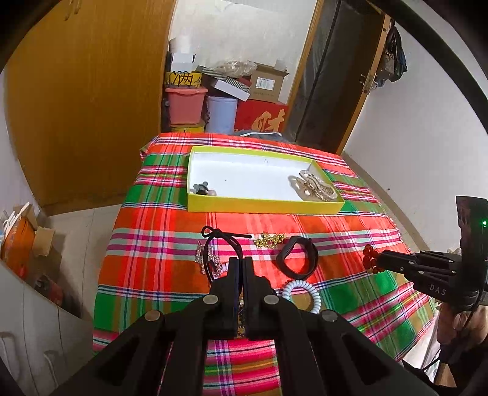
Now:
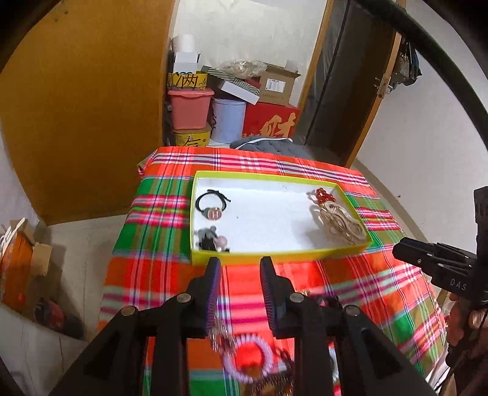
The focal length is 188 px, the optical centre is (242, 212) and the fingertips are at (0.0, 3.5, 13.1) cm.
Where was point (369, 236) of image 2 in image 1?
[341, 199]
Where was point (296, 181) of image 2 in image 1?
[276, 156]
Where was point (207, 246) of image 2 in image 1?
[200, 193]
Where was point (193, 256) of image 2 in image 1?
[188, 203]
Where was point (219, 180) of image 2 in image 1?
[211, 154]
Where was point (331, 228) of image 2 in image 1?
[306, 190]
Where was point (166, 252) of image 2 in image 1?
[167, 203]
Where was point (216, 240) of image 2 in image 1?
[207, 192]
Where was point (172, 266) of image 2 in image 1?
[171, 212]
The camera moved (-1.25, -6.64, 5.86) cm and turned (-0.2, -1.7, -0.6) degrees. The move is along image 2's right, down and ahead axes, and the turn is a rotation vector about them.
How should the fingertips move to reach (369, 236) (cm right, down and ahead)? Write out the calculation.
Same point in image 1: (341, 199)
Lens distortion: too large to triangulate
Estimated depth ≈ 26.2 cm
Right of the camera ≈ 21.4 cm
Down from the camera ≈ 4.1 cm
Offset = (right, down, depth) - fingertips = (21.4, 4.1, 26.2) - (0.0, 3.5, 13.1) = (21.4, 0.6, 13.1) cm
If I closed now, would that point be between the fingertips? no
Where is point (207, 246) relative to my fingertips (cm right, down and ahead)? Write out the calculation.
Same point in image 1: (200, 193)
Lens distortion: small
Corrected for the turn = (200, 193) rotated by (0.2, 1.7, 0.6) degrees = (206, 192)
Disparity in y = 192 - 246 = -54 px
Pixels from centre = 192 - 212 = -20 px
Depth = (focal length × move down - pixels from centre × move ahead) / disparity = (188 × (-6.64) - (-20) × 5.86) / (-54) = (-1248.32 - (-117.2)) / (-54) = -1131.12 / (-54) = 20.9 cm
Right of the camera = (x - centre x) × depth / focal length = (207 - 242) × 20.9 / 188 = -3.9 cm
Down from the camera = (y - centre y) × depth / focal length = (246 - 212) × 20.9 / 188 = 3.8 cm
Offset = (right, down, depth) - fingertips = (-3.9, 3.8, 20.9) - (0.0, 3.5, 13.1) = (-3.9, 0.3, 7.8) cm
If I closed now, would that point be between the fingertips? no
